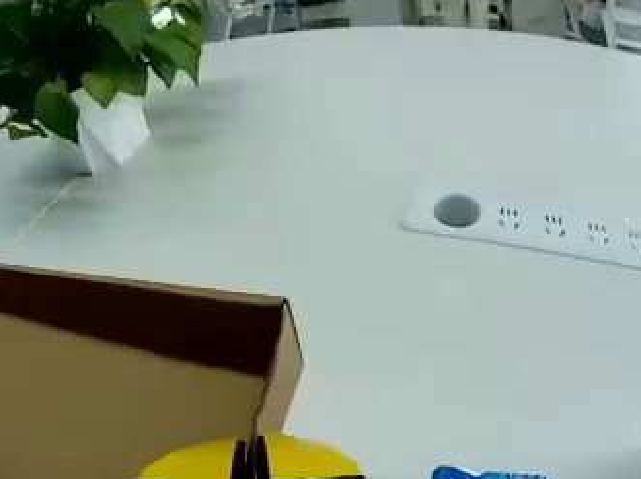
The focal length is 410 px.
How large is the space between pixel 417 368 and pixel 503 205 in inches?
7.03

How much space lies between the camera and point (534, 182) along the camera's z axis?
0.360m

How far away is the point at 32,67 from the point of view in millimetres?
350

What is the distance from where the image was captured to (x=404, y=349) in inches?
10.18

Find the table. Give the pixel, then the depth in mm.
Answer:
(404, 246), 325 mm

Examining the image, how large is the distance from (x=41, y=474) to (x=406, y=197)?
1.127ft

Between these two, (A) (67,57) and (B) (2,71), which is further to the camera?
(A) (67,57)

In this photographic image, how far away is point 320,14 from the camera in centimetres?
372.2

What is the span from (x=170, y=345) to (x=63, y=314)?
77mm

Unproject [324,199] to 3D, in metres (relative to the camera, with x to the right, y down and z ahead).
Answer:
(0.004, -0.037, 0.385)

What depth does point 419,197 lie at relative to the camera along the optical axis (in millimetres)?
366

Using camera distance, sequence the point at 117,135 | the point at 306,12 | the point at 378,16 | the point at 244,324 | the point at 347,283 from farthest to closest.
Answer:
the point at 306,12, the point at 378,16, the point at 117,135, the point at 347,283, the point at 244,324

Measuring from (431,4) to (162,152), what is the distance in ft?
10.620

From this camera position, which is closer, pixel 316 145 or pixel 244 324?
pixel 244 324

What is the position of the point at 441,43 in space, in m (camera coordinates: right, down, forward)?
(0.233, -0.355, 0.672)

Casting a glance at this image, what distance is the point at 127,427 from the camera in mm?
154

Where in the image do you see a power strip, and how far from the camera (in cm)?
[560, 230], 31.0 cm

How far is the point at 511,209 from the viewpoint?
1.108 ft

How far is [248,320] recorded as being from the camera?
0.162m
